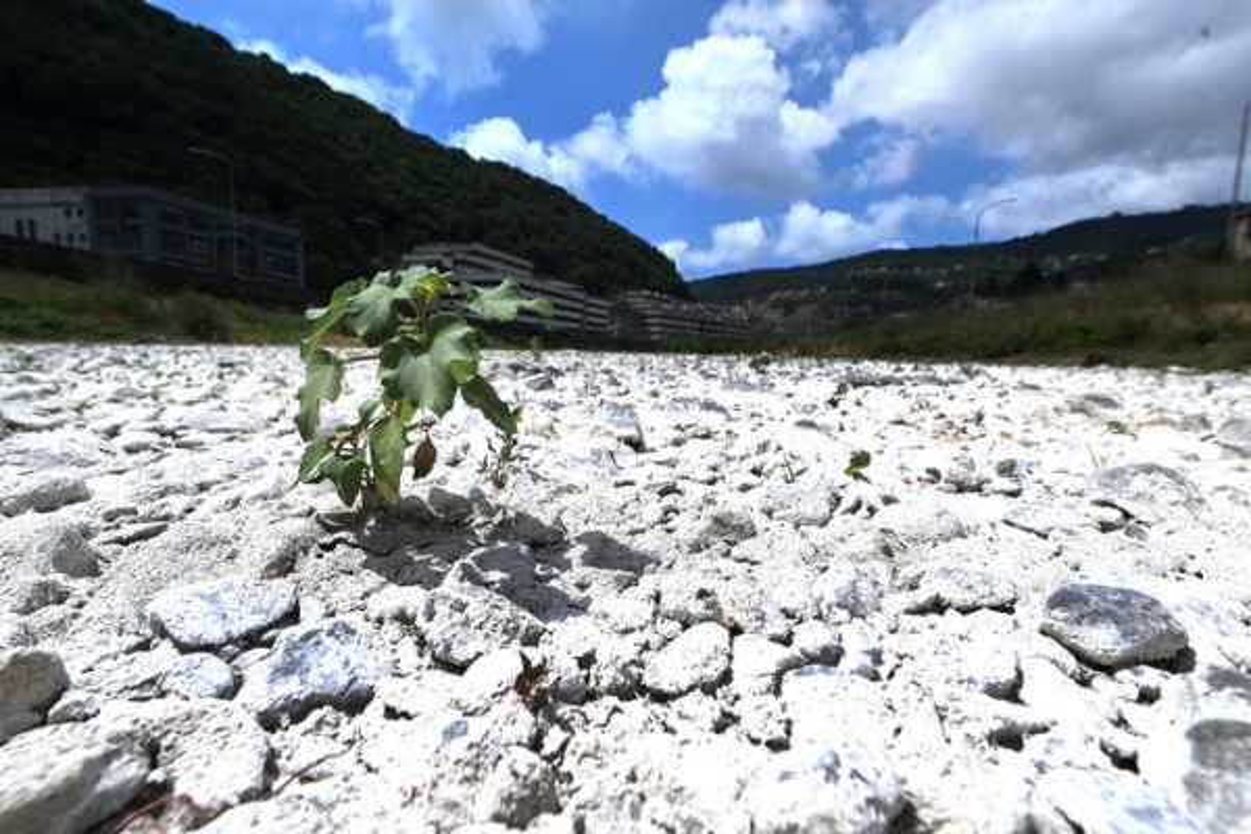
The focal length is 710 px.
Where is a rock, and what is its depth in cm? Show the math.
Pixel: (219, 611)
Endpoints: (153, 620), (295, 599)
Size in pixels = √((295 - 153)² + (620 - 599)²) = 144 px
Actual size ≈ 8.5 cm
Distance from the camera = focal length × actual size / size in pixels = 710 × 8.5 / 144 = 41.9 cm
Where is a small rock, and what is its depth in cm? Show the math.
Pixel: (1112, 624)
Endpoints: (1043, 611), (1187, 641)
Size in pixels = √((1187 - 1043)² + (641 - 611)²) = 147 px
Actual size ≈ 8.6 cm
Distance from the camera = focal length × actual size / size in pixels = 710 × 8.6 / 147 = 41.5 cm
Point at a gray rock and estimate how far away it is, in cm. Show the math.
Pixel: (313, 672)
Endpoints: (236, 701), (374, 649)
Size in pixels = √((374 - 236)² + (701 - 649)²) = 147 px
Actual size ≈ 8.4 cm
Distance from the camera = focal length × actual size / size in pixels = 710 × 8.4 / 147 = 40.6 cm
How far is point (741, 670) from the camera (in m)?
0.412
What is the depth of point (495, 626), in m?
0.420
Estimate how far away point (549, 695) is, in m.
0.401
